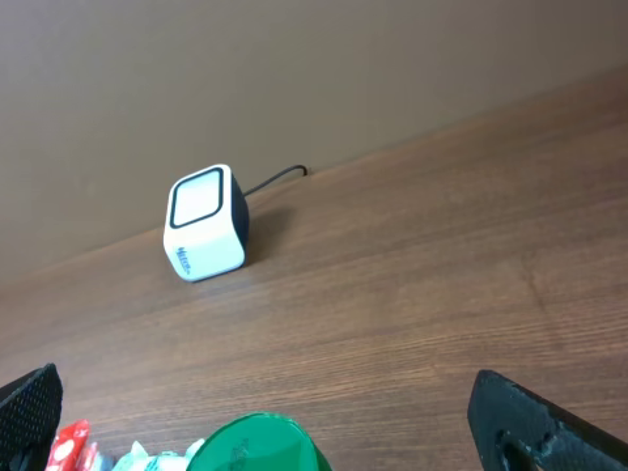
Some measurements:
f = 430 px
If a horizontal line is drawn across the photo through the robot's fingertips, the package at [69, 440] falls below it.
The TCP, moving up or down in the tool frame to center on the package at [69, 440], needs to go 19 cm down.
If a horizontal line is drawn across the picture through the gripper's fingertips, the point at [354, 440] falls below it.
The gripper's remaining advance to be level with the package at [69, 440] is 14 cm.
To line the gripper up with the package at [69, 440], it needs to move 14 cm to the left.
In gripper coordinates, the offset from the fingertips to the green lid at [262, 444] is 0 cm to the left, 9 cm down and 6 cm forward.
